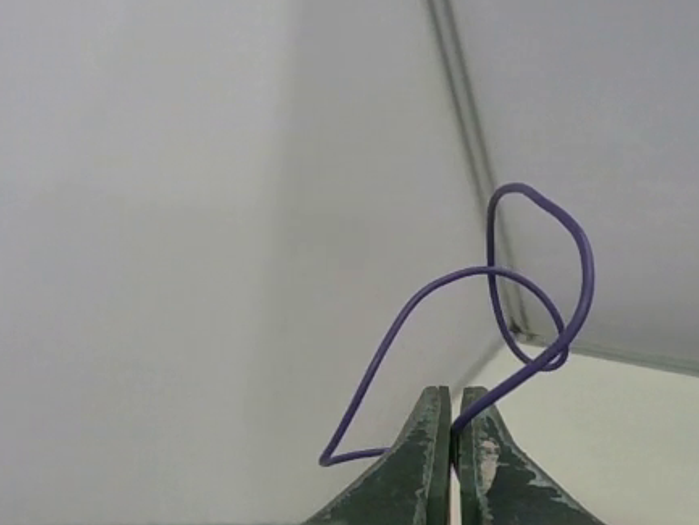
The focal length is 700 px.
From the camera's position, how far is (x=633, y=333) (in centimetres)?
100.7

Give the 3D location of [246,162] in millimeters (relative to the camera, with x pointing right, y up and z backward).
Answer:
(-105, 105, -775)

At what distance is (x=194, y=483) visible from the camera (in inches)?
29.79

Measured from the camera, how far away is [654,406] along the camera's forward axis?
85.1 centimetres

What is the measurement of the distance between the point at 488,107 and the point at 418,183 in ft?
0.499

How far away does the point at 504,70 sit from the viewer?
940 mm

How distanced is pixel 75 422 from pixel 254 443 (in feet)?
0.667

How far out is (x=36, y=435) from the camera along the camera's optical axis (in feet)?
2.126

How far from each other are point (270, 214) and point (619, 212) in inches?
18.60

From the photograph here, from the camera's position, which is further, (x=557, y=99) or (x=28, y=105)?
(x=557, y=99)

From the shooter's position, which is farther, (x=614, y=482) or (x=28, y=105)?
(x=614, y=482)

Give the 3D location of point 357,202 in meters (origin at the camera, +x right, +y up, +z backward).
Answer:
(0.014, 0.074, -0.891)

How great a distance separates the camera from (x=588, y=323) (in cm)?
105.8

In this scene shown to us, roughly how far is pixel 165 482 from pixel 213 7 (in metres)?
0.478

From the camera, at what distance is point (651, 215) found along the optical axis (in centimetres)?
89.2

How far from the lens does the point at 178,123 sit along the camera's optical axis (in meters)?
0.721

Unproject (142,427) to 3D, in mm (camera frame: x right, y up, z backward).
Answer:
(-199, -163, -714)

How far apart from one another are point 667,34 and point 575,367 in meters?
0.467

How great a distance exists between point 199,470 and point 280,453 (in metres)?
0.107

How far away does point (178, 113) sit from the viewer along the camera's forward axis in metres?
0.720

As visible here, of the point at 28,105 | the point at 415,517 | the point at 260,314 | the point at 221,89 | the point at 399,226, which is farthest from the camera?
the point at 399,226

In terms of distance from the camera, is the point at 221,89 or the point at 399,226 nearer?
the point at 221,89

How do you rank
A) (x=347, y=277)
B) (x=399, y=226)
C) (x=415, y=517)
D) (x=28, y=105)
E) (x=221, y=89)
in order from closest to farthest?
1. (x=415, y=517)
2. (x=28, y=105)
3. (x=221, y=89)
4. (x=347, y=277)
5. (x=399, y=226)
